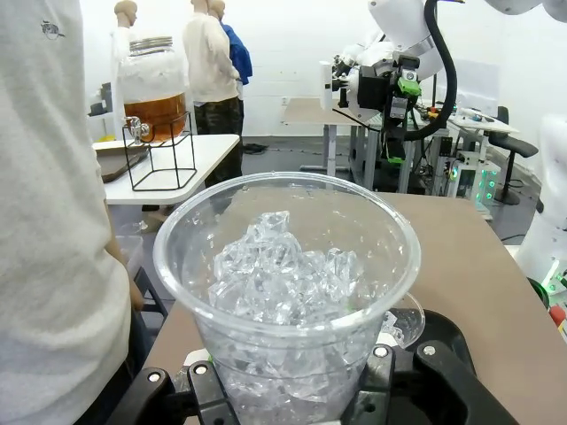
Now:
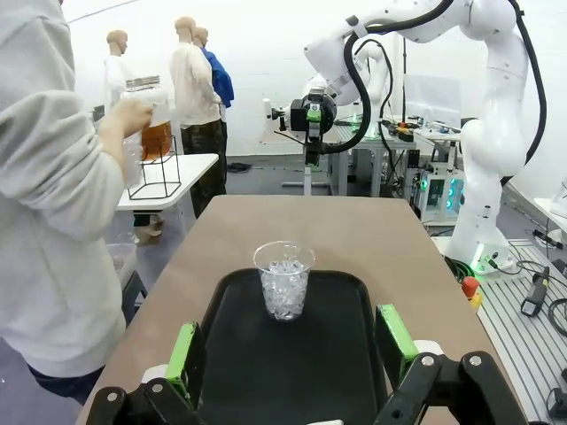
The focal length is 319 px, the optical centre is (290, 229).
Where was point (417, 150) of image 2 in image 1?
[450, 138]
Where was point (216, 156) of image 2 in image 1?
[237, 137]
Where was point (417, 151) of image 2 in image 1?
[450, 139]
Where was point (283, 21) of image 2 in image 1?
out of view
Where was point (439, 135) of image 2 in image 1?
[473, 123]
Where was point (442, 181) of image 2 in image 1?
[473, 172]
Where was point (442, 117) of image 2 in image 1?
[477, 104]
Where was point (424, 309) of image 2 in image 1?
[527, 360]
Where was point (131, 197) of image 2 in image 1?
[135, 188]
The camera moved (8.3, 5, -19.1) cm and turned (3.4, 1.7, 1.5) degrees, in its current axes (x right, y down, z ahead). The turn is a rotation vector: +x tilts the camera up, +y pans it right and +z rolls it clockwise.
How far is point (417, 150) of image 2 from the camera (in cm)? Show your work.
Same point in image 1: (450, 138)
Lens distortion: too large to triangulate
Depth by eye ≈ 233.7 cm
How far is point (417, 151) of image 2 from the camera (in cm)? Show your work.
Same point in image 1: (450, 139)
Lens distortion: too large to triangulate
Depth by eye ≈ 233.0 cm
